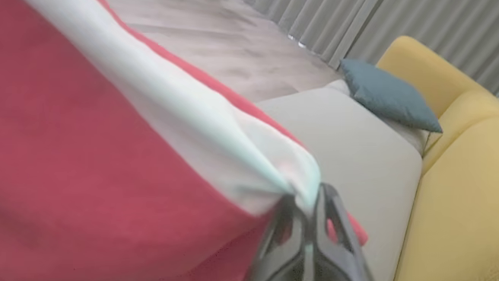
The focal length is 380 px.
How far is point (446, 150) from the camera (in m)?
1.55
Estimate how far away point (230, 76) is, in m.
2.10
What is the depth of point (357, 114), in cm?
148.6
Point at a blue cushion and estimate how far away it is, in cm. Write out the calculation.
Pixel: (388, 95)
Edges: (338, 68), (441, 128)
Size in the image = sqrt((441 - 338)**2 + (128 - 68)**2) = 119 px
Physical size ~ 59.2 cm
Distance from the camera = focal length * physical size / size in the image = 380 * 59.2 / 119 = 189.0 cm
